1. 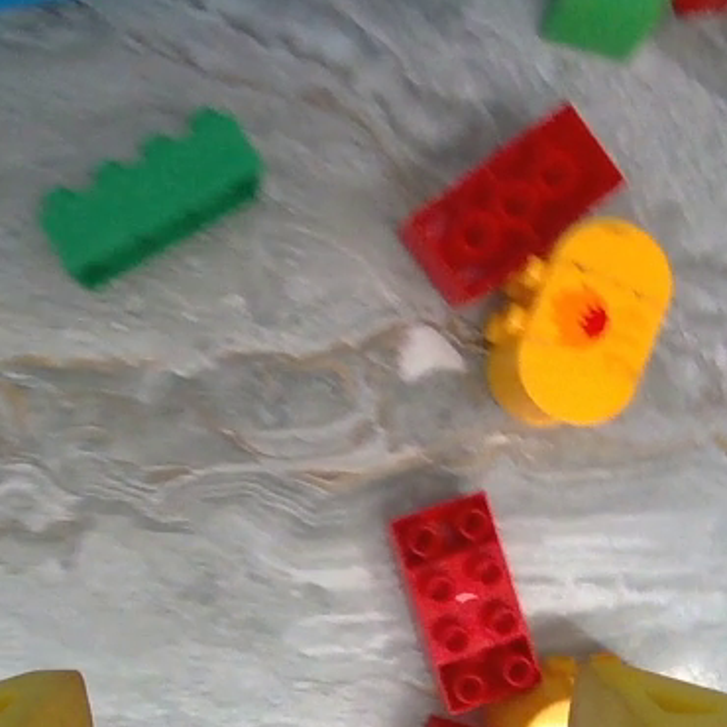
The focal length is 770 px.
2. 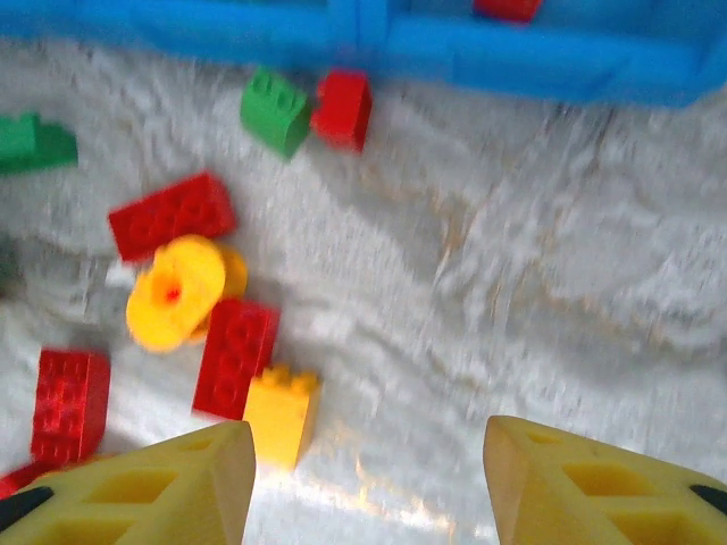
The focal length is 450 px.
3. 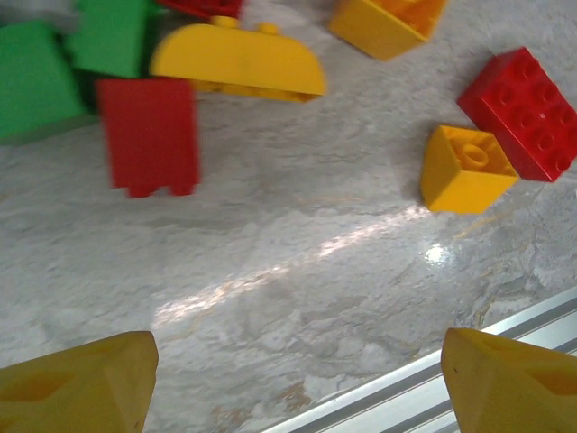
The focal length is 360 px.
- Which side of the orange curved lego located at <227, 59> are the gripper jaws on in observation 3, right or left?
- Right
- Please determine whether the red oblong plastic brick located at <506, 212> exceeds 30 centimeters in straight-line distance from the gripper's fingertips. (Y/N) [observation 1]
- N
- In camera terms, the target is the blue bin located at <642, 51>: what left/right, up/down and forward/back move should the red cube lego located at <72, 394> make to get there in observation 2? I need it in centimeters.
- Right: 27.8 centimeters, up: 15.9 centimeters, back: 6.6 centimeters
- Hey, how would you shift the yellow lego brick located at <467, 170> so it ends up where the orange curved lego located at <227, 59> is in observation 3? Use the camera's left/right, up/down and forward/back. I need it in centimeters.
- Left: 10.2 centimeters, up: 3.7 centimeters, back: 2.9 centimeters
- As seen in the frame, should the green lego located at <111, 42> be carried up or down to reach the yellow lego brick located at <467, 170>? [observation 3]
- Down
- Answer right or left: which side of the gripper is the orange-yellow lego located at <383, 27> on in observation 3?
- Right
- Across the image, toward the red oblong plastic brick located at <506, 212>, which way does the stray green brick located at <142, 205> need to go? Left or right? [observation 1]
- Right
